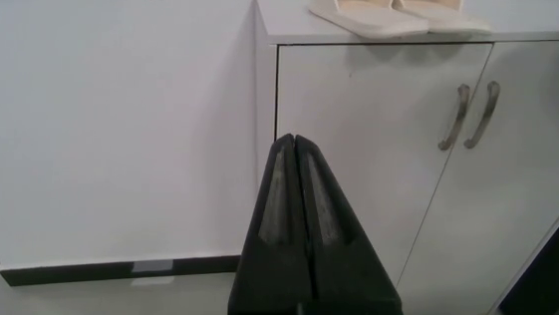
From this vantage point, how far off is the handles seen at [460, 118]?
about 156mm
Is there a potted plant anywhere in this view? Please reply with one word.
No
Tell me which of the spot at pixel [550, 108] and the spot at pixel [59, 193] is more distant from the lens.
the spot at pixel [59, 193]
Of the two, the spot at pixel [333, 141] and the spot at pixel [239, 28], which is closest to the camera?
the spot at pixel [333, 141]
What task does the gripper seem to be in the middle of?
Possibly approaching a cabinet; it isn't holding anything visible
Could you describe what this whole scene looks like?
A dark gripper with its two fingers close together points toward a white cabinet with two curved metal handles. Some cream-coloured items rest on top of the cabinet, partly cut off by the edge of the photo. To the left is a plain pale wall with a dark baseboard along the floor.
